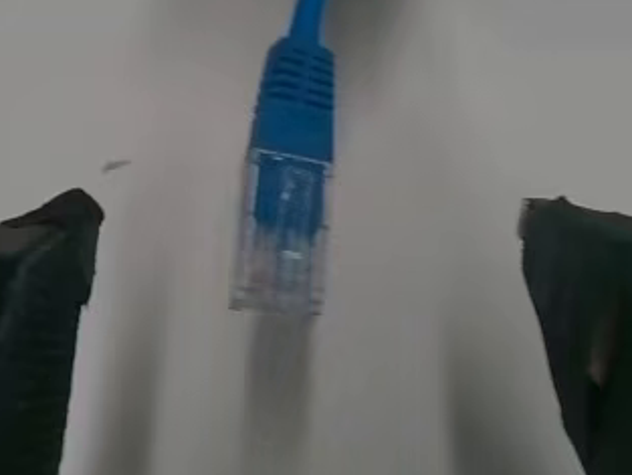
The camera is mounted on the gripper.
Does the spot at (138, 263) or the spot at (170, 45) sit farther from the camera?
the spot at (170, 45)
Is the spot at (449, 419) nearer to the camera than the spot at (51, 324), or the other way round?
the spot at (51, 324)
Estimate the distance between the camera and the spot at (455, 154).
172 mm
For this image, determine the depth of the spot at (291, 342).
158 mm
Is the spot at (313, 457) nearer than 60 mm to the camera or not?
no
